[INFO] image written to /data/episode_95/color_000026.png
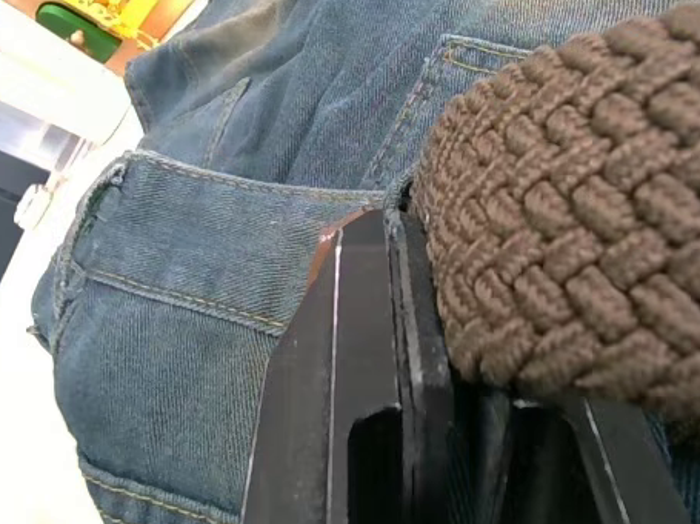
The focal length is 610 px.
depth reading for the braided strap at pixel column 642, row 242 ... 2.1 inches.
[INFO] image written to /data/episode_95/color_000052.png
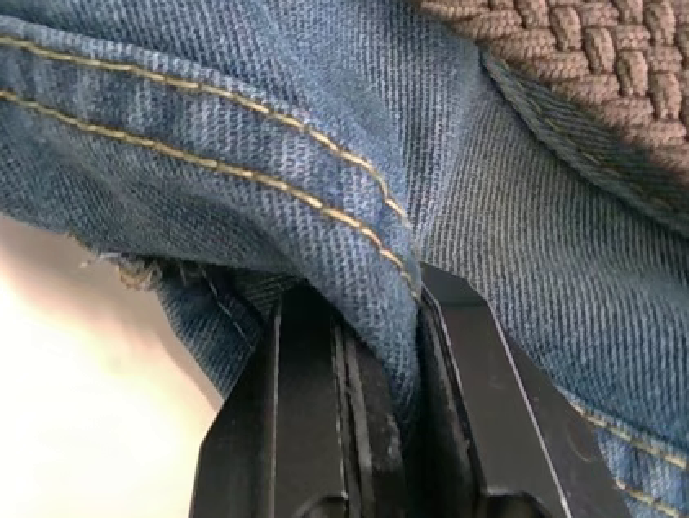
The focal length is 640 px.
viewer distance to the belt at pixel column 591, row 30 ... 3.6 inches.
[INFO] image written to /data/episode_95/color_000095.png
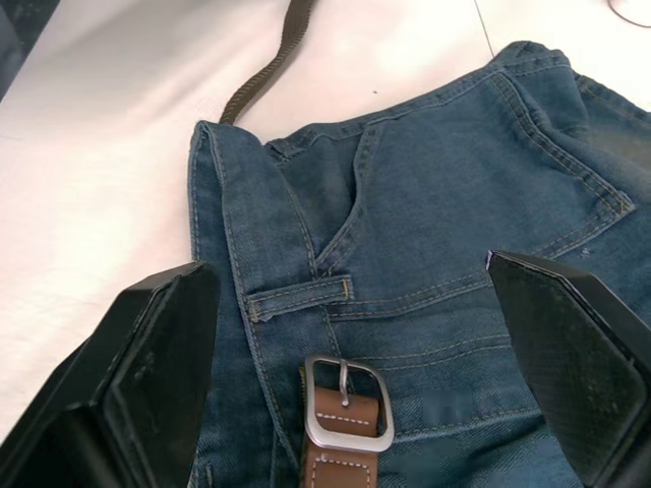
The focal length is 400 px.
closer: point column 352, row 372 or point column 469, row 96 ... Point column 352, row 372.
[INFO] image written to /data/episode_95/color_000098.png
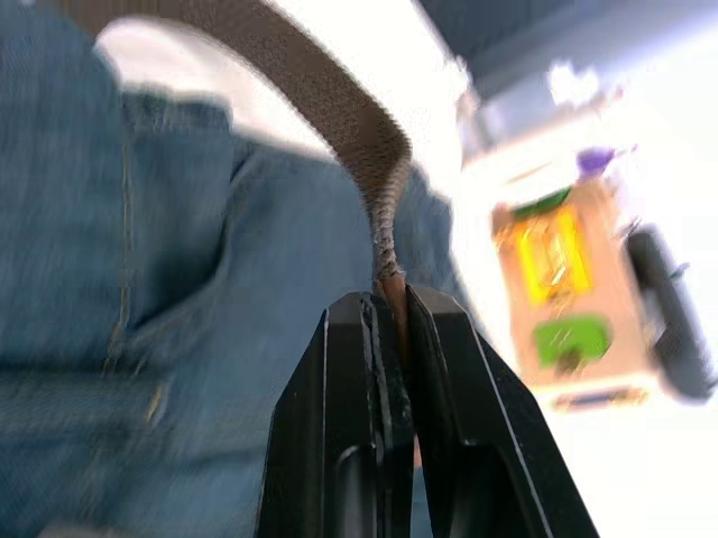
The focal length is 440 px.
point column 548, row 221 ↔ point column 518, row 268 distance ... 2.6 inches.
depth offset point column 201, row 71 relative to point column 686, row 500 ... -9.6 inches.
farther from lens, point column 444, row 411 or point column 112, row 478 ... Point column 112, row 478.
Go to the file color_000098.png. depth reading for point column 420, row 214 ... 13.1 inches.
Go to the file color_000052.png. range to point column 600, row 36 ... 3.5 inches.
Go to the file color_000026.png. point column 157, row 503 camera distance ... 5.0 inches.
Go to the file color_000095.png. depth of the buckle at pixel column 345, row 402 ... 6.7 inches.
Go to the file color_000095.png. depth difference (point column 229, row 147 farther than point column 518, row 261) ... 5.7 inches.
